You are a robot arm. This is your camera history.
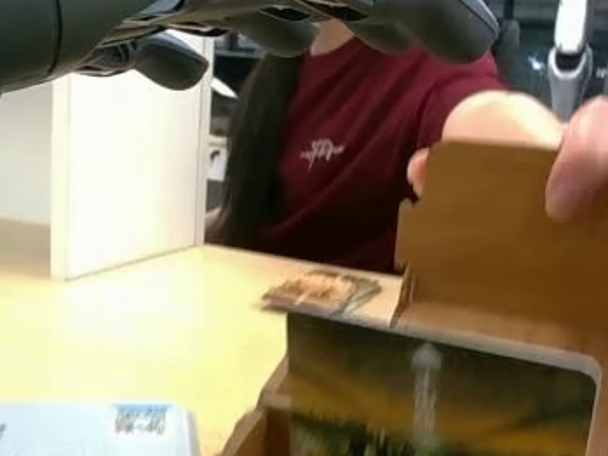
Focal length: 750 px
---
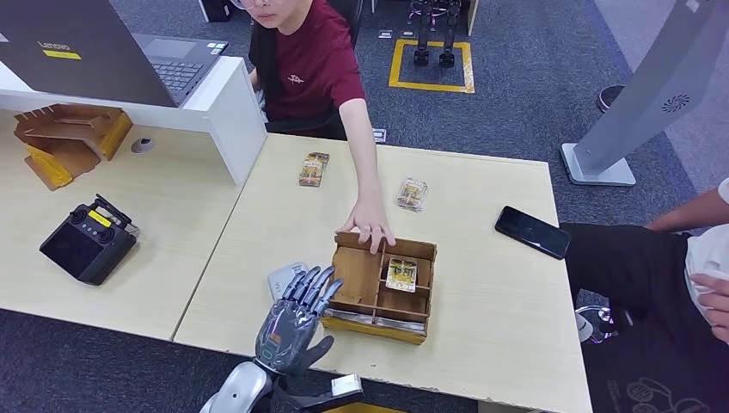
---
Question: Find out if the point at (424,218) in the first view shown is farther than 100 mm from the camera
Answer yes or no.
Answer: yes

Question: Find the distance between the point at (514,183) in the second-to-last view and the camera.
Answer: 227 mm

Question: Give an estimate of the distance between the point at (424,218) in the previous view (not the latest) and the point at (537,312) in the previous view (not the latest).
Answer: 45 mm

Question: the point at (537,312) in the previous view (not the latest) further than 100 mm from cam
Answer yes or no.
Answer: yes

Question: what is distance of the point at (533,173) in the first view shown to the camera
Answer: 224 mm

